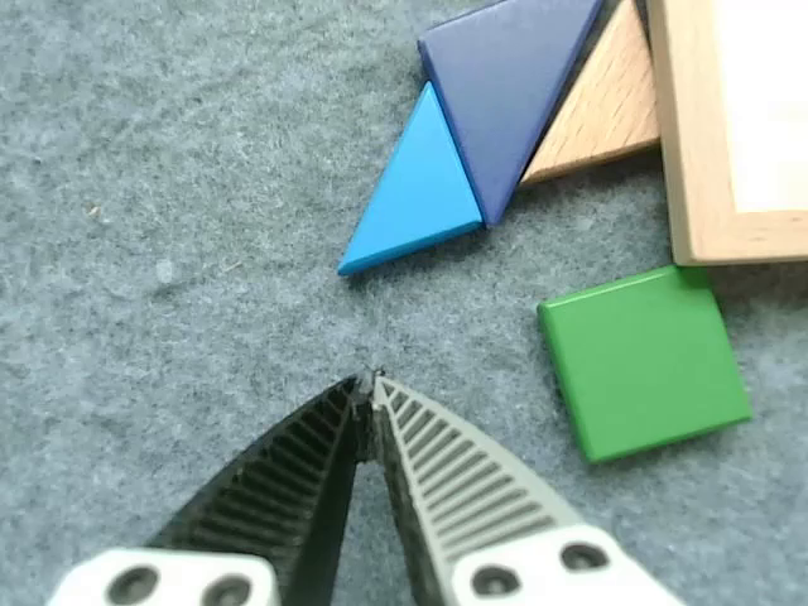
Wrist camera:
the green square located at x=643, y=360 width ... 0.04 m
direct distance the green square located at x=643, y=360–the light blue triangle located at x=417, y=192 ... 0.06 m
